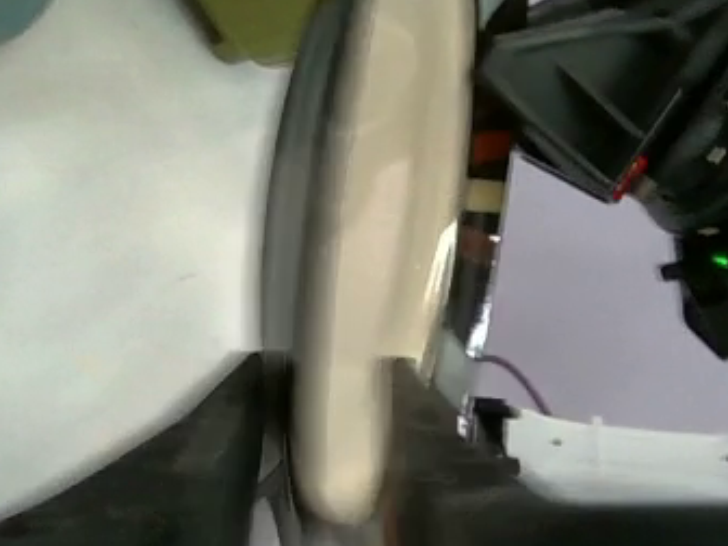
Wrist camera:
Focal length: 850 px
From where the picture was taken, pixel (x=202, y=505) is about 9.1 centimetres away.
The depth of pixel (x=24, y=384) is 38.4 centimetres.
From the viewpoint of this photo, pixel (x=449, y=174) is 27.8 centimetres away.
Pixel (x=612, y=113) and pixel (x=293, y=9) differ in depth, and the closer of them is pixel (x=612, y=113).
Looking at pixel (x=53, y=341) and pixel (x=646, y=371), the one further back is pixel (x=646, y=371).
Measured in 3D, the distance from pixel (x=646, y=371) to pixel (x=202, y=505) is 84.5 centimetres.
